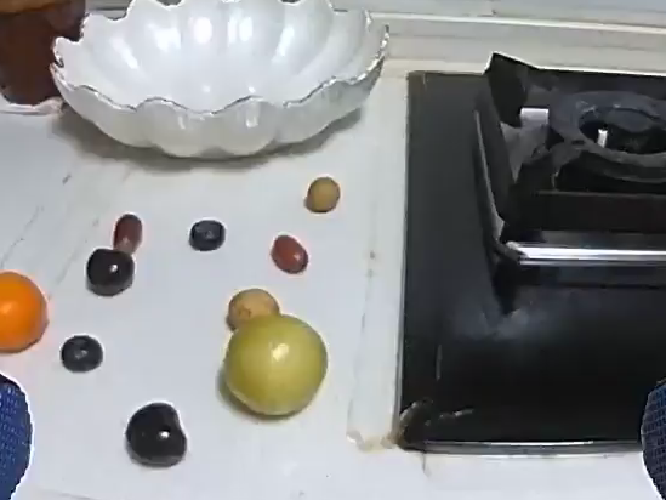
<question>open gripper how much for the yellow-green round fruit near (275, 356)?</question>
<answer>0.047m</answer>
<question>What is the true 3D distance from the yellow-green round fruit near (275, 356) to the black gas hob near (518, 350)?</question>
<answer>0.132m</answer>
